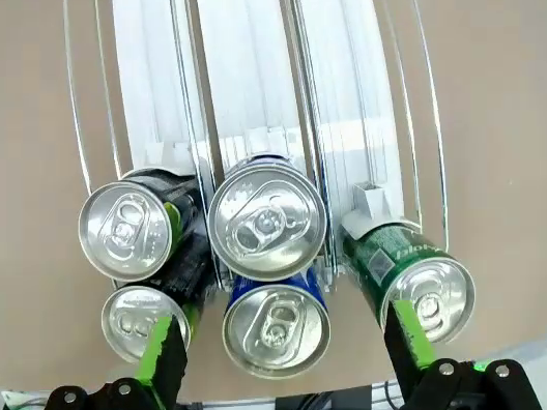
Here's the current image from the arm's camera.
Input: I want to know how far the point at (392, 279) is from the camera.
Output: around 6.6 inches
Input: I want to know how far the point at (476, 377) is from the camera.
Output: around 3.6 inches
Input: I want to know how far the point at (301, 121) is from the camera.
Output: around 11.2 inches
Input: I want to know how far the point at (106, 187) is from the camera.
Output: around 7.0 inches
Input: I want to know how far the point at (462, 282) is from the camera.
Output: around 6.5 inches
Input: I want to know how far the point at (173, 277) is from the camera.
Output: around 7.9 inches
